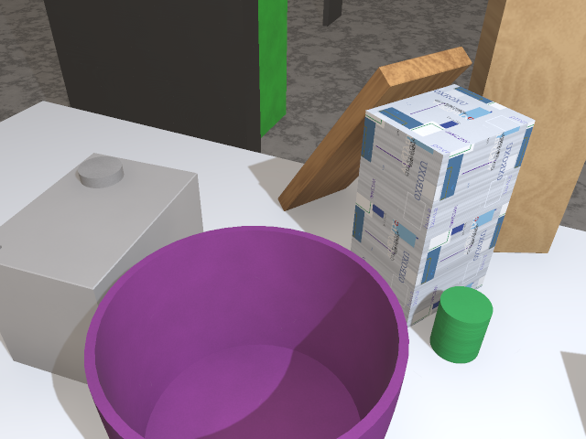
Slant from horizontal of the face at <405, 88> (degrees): 55°
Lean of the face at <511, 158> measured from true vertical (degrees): 0°
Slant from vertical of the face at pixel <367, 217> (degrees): 0°
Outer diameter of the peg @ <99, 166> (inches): 0.9 in
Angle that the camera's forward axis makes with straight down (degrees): 53°
